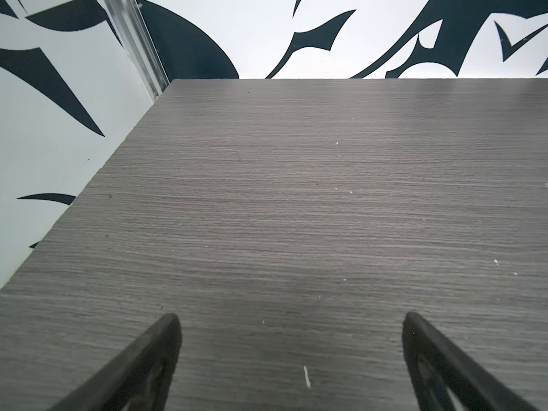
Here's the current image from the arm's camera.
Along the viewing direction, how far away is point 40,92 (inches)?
11.2 inches
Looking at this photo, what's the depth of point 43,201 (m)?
0.296 meters
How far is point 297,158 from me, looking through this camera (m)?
0.266 meters
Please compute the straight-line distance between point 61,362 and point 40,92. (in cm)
28.5 centimeters
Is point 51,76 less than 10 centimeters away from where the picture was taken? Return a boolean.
false
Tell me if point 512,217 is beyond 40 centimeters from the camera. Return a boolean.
false
